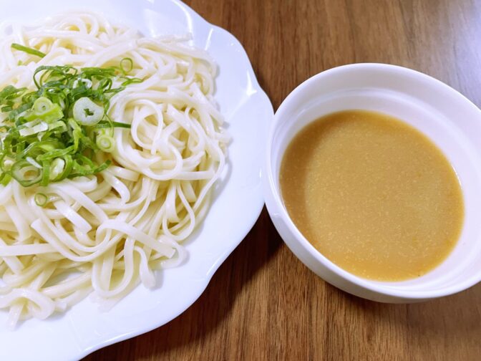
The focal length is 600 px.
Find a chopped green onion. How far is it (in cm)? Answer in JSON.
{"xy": [28, 50], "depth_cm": 37.7}
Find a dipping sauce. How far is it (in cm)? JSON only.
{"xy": [373, 195], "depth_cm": 29.8}
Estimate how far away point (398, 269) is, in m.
0.29
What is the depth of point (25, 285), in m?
0.33
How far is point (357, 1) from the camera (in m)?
0.47
